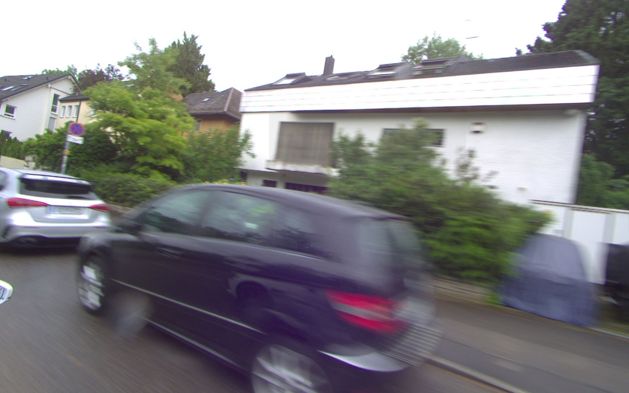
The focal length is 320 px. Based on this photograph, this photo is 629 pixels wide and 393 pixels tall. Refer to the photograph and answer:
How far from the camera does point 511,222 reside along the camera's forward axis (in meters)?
5.81

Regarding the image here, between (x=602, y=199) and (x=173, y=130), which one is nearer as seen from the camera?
(x=173, y=130)

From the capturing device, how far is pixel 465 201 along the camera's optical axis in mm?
6007

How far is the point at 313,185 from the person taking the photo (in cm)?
1465

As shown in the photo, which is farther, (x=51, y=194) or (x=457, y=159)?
(x=457, y=159)

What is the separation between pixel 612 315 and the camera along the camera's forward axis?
5.90 metres

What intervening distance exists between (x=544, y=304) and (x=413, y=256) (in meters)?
4.57

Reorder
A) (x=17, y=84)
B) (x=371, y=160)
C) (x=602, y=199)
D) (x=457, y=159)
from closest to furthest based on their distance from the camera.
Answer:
(x=371, y=160) → (x=457, y=159) → (x=602, y=199) → (x=17, y=84)

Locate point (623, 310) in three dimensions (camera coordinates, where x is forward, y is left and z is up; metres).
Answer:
(5.63, -5.36, -1.76)

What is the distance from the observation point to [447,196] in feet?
20.7

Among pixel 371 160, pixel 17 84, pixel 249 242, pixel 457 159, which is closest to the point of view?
pixel 249 242

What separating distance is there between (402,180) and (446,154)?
570 cm

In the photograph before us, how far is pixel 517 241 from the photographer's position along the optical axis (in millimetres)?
5851

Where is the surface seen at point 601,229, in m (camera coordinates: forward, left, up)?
(9.38, -8.29, -0.67)

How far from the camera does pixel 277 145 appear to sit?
15.2 m

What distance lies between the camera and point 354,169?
8368mm

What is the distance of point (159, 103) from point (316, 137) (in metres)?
7.88

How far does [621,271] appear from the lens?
5.44m

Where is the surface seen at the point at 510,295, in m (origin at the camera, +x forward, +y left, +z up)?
(5.89, -3.55, -1.58)

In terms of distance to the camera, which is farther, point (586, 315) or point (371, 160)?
point (371, 160)

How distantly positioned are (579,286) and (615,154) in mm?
19243

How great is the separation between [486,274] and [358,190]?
2.99 meters

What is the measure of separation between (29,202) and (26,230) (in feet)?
1.46
